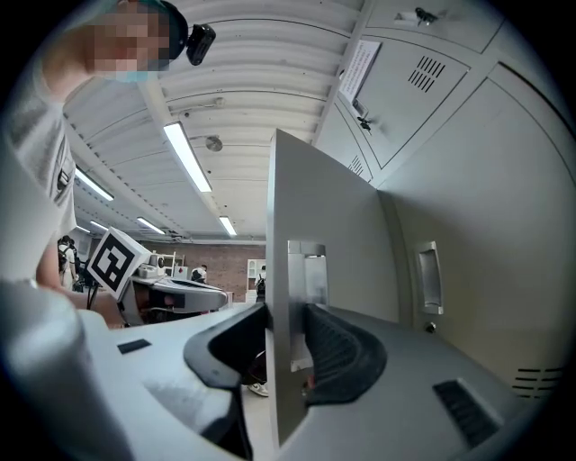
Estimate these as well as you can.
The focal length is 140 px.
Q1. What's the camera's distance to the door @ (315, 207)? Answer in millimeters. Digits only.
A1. 130

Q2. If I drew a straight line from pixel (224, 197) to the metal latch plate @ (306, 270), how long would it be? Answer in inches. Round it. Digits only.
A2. 121

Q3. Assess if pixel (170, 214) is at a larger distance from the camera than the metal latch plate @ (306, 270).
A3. yes

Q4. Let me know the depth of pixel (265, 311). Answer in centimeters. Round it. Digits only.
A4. 10

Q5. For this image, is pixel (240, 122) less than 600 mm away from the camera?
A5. no

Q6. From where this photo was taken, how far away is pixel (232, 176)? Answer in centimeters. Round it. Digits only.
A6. 217

